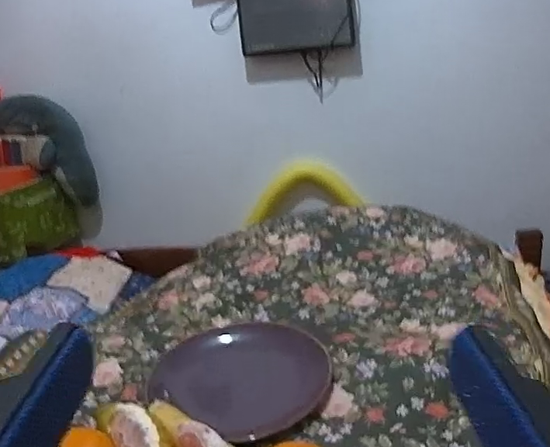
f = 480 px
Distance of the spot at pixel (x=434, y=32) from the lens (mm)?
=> around 1505 millimeters
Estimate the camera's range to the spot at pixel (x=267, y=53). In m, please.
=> around 1.594 meters
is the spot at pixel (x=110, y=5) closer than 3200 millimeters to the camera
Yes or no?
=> yes
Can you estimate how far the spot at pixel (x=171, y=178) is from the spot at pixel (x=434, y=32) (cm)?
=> around 114.3 centimeters
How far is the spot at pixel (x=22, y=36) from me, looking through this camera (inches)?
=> around 71.6 inches
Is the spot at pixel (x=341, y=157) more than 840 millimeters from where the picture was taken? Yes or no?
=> yes
